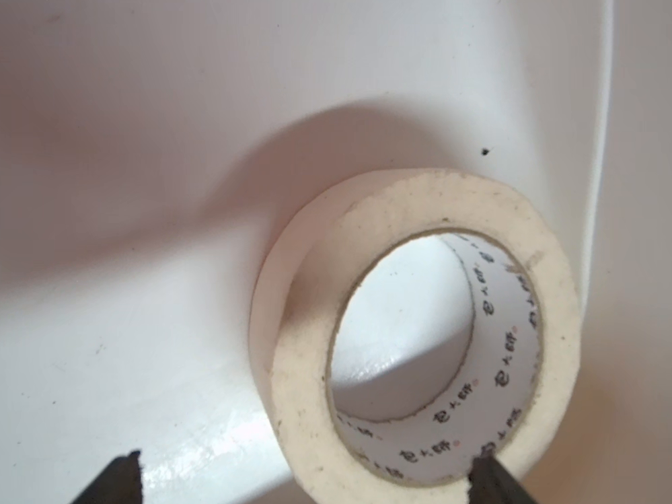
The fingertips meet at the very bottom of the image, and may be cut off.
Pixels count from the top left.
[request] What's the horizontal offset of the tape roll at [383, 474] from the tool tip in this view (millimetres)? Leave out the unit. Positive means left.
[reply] -27
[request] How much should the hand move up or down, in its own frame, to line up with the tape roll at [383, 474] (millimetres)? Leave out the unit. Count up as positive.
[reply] -43
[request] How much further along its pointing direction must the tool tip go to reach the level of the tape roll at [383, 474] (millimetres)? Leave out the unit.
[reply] 32
